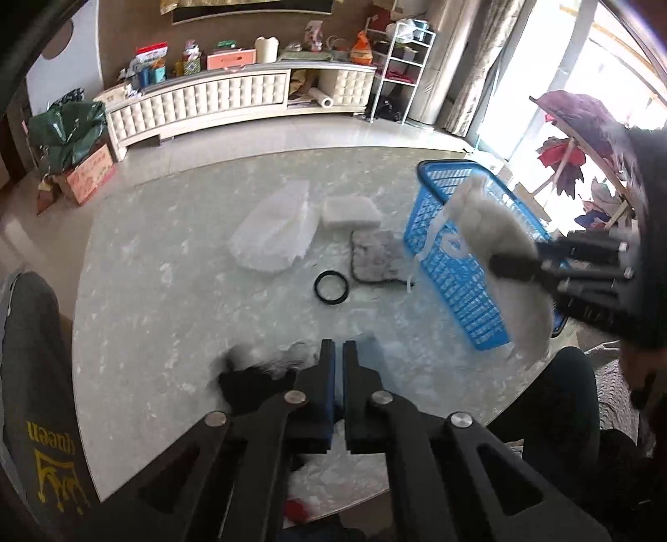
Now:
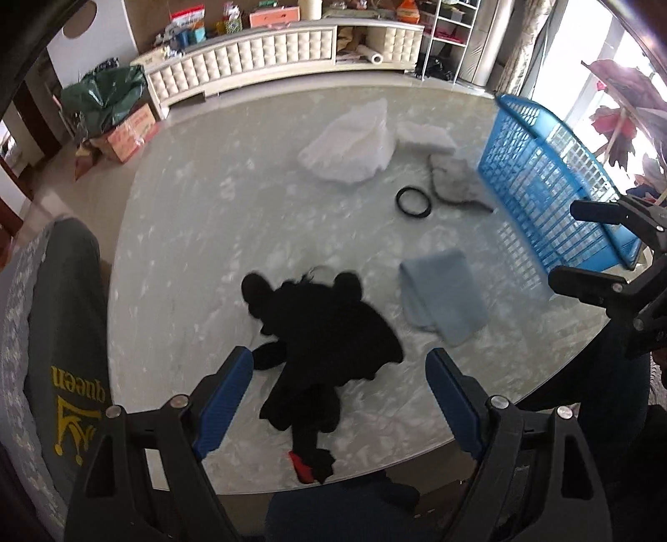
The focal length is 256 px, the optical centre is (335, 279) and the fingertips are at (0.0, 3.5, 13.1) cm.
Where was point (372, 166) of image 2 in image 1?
[290, 256]
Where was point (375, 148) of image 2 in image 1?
[295, 236]
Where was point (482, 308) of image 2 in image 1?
[395, 385]
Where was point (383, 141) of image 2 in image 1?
[303, 226]
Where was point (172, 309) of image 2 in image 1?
[127, 388]
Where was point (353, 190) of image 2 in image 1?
[276, 278]
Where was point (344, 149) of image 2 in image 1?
[265, 240]
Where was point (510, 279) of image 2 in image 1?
[429, 351]
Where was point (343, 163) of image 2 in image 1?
[263, 255]
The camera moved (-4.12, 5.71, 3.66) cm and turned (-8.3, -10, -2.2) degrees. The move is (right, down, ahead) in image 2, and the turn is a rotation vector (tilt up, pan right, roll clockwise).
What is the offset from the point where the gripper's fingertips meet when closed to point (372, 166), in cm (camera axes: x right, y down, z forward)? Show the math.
Match in image 1: (290, 256)
Lens distortion: too large to triangulate
Estimated depth ≈ 27.7 cm
Right of the camera ≈ 4.3 cm
Down from the camera ≈ -13.2 cm
From the fingertips = (right, down, depth) - fingertips = (4.3, -13.2, 27.7) - (0.0, 3.5, 13.1) = (4.3, -16.7, 14.6) cm
If I closed now, would that point be between the fingertips? no
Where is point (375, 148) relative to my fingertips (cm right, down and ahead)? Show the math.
Match in image 1: (295, 236)
Lens distortion: too large to triangulate
Estimated depth ≈ 27.5 cm
Right of the camera ≈ 4.8 cm
Down from the camera ≈ -15.7 cm
From the fingertips = (right, down, depth) - fingertips = (4.8, -15.7, 27.5) - (0.0, 3.5, 13.1) = (4.8, -19.2, 14.4) cm
If I closed now, would that point be between the fingertips? no
